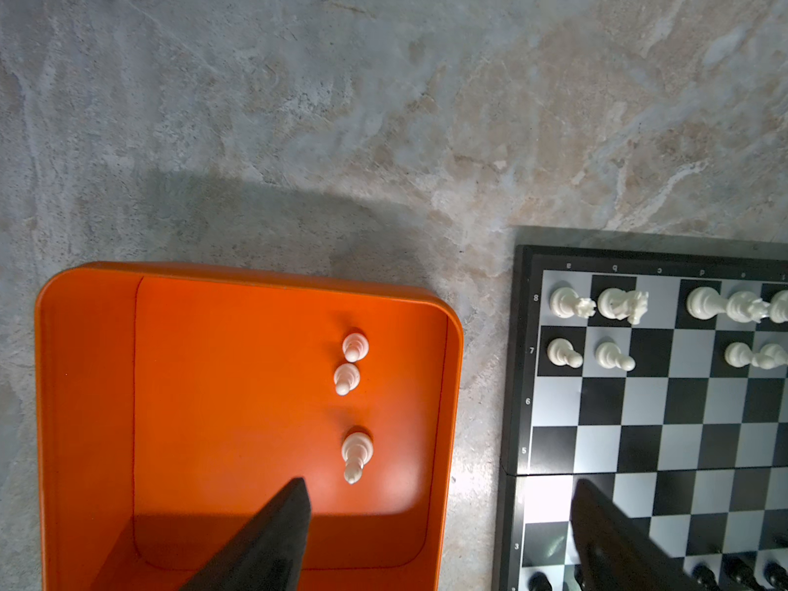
Measuring the gap starting at the gripper and ending at the white pawn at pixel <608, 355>, which direction would the ruler point, from the camera's view, left or right?
Answer: Right.
If the camera had to dodge the black-and-grey checkered chessboard at pixel <717, 448>, which way should it dodge, left or right?
Answer: Left.
If the robot turns its camera a little to the right, does the white pawn move toward the middle of the view?
Answer: Yes.
